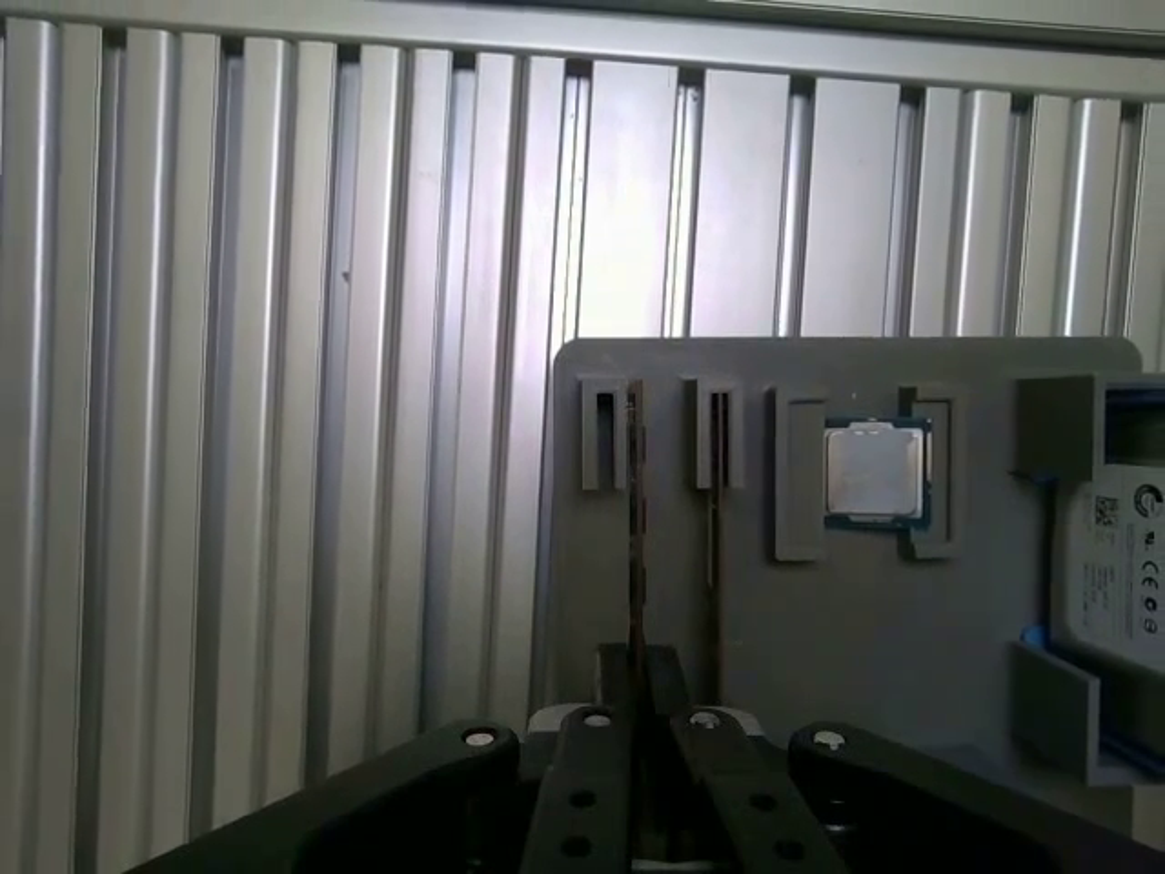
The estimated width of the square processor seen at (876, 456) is 3.3 centimetres.
